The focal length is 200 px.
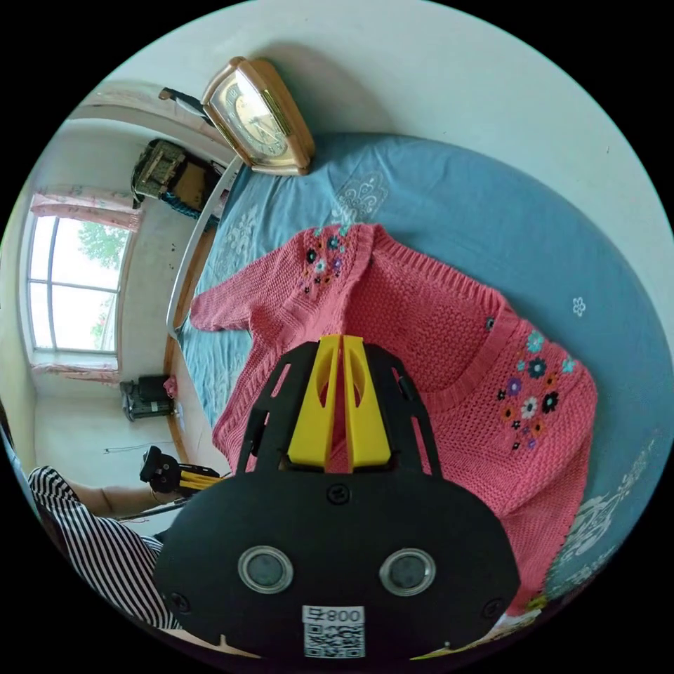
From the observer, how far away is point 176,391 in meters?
2.672

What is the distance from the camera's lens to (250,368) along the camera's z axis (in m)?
0.408

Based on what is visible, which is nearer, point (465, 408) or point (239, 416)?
point (465, 408)

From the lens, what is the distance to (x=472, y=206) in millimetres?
193

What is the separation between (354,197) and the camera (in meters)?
0.291

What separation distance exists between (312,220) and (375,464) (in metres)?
0.412

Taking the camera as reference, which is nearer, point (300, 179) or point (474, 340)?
point (474, 340)

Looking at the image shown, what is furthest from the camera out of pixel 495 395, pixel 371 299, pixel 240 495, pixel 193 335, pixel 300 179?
pixel 193 335

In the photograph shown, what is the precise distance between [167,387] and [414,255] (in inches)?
159.00

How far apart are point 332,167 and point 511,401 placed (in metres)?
0.509

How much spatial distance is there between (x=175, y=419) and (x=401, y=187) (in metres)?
4.638

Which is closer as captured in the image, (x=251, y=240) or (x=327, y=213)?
(x=327, y=213)

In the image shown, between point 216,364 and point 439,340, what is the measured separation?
601 millimetres

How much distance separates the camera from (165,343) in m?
2.566

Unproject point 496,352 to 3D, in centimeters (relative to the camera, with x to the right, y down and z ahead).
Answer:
(17.4, 1.1, 17.7)

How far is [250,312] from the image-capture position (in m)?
0.380

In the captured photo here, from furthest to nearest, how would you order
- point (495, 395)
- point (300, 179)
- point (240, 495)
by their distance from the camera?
point (300, 179) > point (495, 395) > point (240, 495)

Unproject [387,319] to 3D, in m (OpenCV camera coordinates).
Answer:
(0.063, -0.030, 0.254)

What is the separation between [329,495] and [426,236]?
29.0 centimetres

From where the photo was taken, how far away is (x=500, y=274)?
18.2 centimetres

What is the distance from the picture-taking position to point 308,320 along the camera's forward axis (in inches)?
12.91

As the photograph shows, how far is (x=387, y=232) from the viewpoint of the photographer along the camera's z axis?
0.261 m

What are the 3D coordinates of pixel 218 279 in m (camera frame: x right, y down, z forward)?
(-0.406, -0.211, 0.558)
